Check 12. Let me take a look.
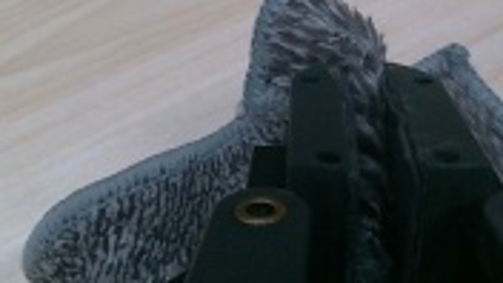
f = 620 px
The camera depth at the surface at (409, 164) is 0.081 m.
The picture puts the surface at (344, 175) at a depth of 0.079 m.
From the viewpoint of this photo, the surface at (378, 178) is 0.094 m away.
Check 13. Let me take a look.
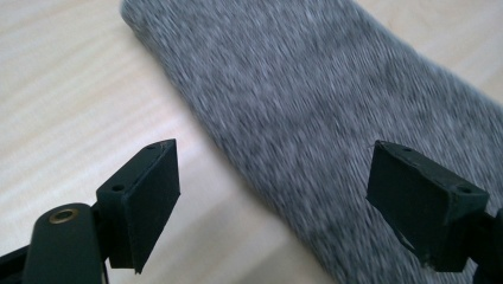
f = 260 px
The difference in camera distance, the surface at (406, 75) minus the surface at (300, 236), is 0.049 m.
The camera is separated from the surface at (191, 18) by 0.177 m.
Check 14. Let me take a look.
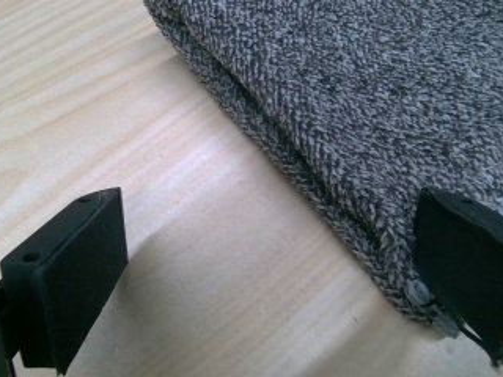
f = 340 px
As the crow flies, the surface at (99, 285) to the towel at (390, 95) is 0.098 m.
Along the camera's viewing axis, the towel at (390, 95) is 0.108 m out.
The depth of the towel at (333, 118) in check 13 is 0.147 m.
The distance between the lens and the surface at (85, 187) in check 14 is 0.112 m.
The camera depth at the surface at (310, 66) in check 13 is 0.165 m.
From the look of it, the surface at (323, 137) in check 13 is 0.141 m from the camera.
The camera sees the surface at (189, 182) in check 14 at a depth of 0.114 m.
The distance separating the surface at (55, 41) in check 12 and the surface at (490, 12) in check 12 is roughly 0.133 m.
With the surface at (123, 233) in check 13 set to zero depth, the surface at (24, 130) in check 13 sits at 0.076 m.
